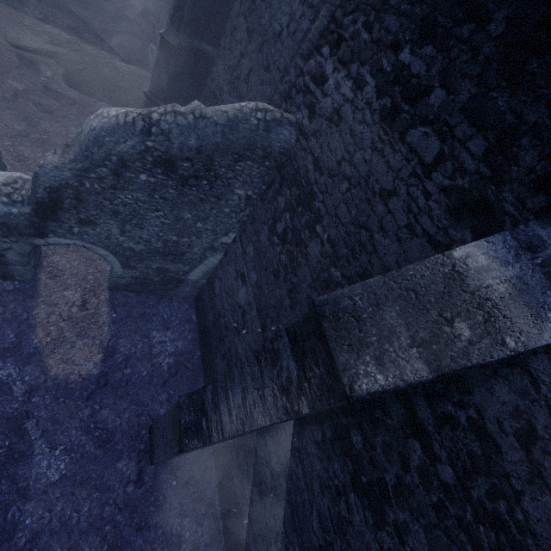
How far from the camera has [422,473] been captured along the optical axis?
2.21 meters

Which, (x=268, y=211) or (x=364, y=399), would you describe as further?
(x=268, y=211)

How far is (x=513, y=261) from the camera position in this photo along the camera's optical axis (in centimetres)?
167

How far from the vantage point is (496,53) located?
2039 millimetres

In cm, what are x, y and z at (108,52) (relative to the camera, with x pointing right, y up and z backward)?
(-677, 903, -1114)

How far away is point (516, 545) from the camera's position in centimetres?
172

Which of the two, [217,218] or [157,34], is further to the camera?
[157,34]

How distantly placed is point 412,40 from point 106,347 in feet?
21.1

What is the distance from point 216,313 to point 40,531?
386cm

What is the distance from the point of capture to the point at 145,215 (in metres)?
4.51

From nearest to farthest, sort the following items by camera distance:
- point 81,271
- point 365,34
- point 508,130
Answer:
1. point 508,130
2. point 365,34
3. point 81,271

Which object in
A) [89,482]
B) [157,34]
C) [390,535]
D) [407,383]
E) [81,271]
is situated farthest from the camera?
[157,34]

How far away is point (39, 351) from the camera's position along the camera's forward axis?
15.6ft

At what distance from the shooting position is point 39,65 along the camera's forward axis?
340 inches

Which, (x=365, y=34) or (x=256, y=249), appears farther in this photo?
(x=256, y=249)

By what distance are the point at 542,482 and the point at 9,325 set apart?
22.7 feet

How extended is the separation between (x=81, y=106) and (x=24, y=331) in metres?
7.51

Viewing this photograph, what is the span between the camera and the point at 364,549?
2.56m

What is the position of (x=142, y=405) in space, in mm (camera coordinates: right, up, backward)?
(-2471, -2423, -5117)

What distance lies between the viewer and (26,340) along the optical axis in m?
4.75

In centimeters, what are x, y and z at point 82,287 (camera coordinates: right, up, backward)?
(-399, -26, -569)

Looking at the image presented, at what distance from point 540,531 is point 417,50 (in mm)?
3735

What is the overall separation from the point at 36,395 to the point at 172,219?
3568 mm
